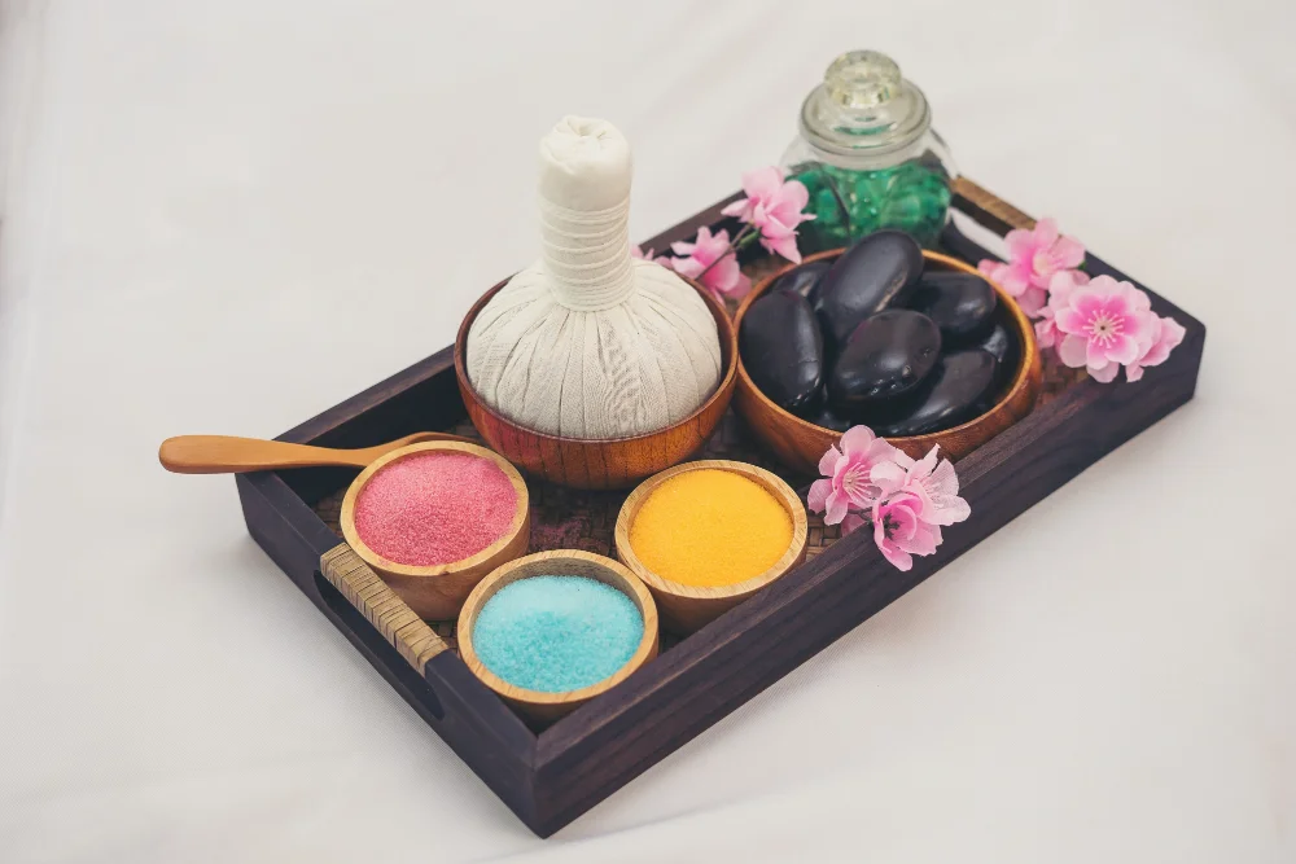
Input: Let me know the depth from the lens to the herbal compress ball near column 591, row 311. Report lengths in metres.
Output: 1.013 m
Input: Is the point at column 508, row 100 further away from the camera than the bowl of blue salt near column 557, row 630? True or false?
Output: True
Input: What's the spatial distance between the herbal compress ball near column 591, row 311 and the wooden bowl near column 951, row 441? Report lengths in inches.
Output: 6.4 in
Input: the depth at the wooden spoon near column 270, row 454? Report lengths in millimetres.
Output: 1039 mm
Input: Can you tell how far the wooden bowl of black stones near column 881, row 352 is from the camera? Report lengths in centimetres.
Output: 104.0 cm
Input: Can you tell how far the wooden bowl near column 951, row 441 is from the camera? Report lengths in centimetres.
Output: 104.7 cm
